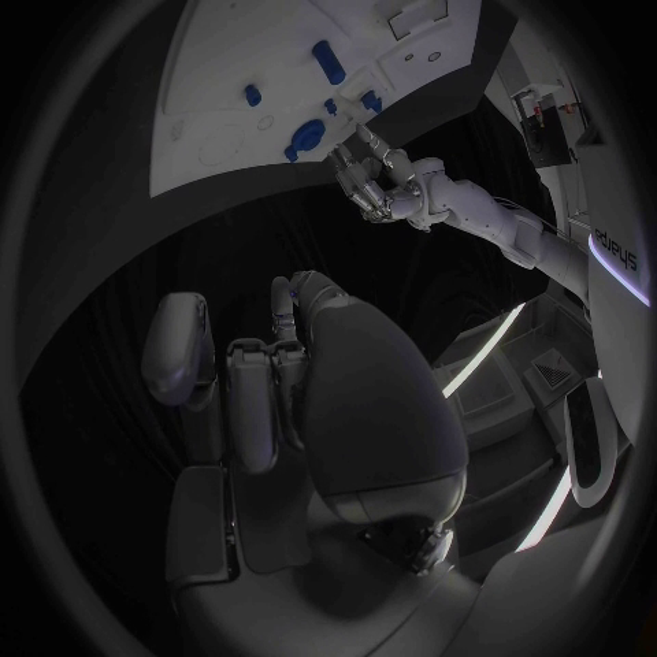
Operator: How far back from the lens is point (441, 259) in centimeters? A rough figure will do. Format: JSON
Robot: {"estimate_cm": 96}
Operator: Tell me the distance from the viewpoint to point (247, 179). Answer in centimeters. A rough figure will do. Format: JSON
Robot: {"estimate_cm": 30}
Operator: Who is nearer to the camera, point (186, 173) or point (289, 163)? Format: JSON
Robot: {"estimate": "point (186, 173)"}
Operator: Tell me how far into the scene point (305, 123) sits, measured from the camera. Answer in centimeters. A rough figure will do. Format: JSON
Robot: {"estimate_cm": 22}
